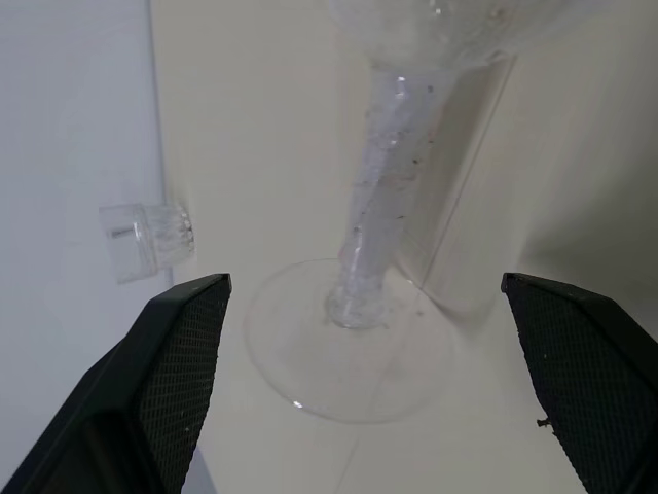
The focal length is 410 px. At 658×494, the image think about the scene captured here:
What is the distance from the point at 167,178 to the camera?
488mm

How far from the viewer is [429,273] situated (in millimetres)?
149

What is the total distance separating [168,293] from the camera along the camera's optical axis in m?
0.079

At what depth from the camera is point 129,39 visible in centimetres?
40.3

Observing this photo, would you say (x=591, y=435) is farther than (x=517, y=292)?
No

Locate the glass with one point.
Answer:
(380, 175)

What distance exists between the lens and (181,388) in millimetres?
69

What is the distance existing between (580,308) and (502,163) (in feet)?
0.182

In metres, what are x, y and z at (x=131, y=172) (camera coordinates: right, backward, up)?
(-0.228, -0.479, 0.090)

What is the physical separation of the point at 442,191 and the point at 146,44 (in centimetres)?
40.5

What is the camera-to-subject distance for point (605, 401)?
2.61 inches

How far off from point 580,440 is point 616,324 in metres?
0.022

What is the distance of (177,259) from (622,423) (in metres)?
0.414

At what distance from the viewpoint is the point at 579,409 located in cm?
7.2

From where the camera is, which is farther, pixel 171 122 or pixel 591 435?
pixel 171 122

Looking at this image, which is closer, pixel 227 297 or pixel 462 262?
pixel 227 297

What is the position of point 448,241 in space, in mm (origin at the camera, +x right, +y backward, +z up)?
(43, -138, 2)

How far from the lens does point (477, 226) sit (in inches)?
5.01
